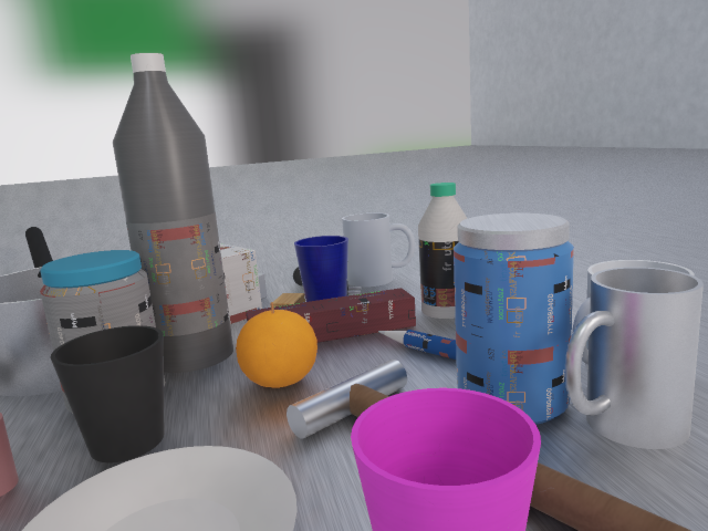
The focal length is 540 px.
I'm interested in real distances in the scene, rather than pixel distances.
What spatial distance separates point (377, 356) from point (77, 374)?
283 mm

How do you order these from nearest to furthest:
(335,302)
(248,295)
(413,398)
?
(413,398) → (335,302) → (248,295)

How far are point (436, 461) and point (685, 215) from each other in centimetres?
112.1

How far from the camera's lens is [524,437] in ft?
0.820

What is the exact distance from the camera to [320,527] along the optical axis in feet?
1.061

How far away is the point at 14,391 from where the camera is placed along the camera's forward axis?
1.727ft

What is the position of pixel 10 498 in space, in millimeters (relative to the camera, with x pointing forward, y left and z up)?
(372, 235, -159)

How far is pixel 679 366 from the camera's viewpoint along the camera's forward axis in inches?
14.16

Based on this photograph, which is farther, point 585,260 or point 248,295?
point 585,260

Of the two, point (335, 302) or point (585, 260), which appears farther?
point (585, 260)

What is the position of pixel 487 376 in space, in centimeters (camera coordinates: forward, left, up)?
(40.8, -10.0, -8.4)

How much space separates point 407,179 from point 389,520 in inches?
87.15

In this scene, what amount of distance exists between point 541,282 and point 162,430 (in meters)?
0.311

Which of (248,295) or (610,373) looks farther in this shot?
(248,295)

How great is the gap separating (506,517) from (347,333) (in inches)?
15.85

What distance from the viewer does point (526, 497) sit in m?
0.224

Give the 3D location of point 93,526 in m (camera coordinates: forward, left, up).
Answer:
(0.327, 0.157, -0.157)

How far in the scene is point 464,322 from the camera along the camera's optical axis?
0.417m

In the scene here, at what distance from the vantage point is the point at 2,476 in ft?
1.231

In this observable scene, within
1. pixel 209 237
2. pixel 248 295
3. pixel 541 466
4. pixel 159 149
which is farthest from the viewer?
pixel 248 295

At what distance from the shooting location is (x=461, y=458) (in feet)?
0.934

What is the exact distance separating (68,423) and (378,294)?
34.2 centimetres

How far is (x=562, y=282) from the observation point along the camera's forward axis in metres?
0.389
